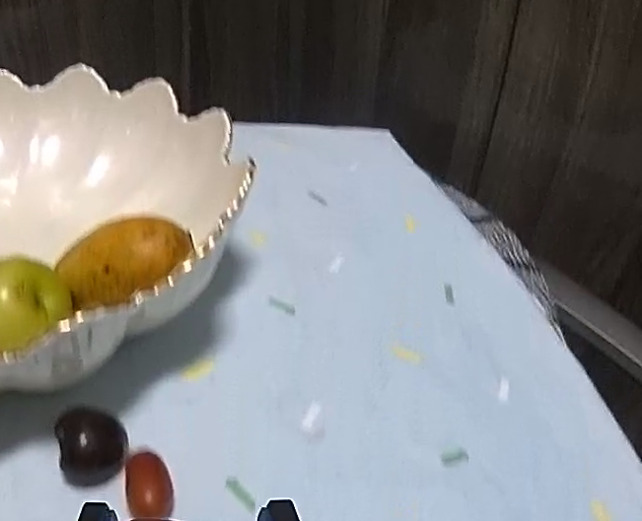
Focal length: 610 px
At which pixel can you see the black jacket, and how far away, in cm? not in frame
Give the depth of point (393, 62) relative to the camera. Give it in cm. 49.3
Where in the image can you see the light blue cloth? (424, 422)
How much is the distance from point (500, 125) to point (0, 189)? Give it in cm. 35.6
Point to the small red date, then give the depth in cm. (148, 483), 19.4 cm
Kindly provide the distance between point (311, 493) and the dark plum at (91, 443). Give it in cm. 8.3
